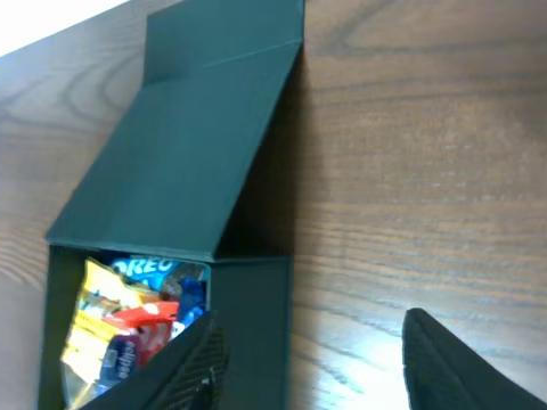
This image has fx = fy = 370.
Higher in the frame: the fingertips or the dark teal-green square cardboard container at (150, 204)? the dark teal-green square cardboard container at (150, 204)
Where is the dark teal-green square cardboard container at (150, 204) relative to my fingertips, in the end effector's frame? left: 0.112 m, down: 0.037 m and forward: 0.162 m
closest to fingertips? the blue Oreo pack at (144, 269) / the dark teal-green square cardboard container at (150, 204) closer: the dark teal-green square cardboard container
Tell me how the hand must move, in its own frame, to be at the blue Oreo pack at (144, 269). left: 0.130 m, down: 0.096 m and forward: 0.169 m
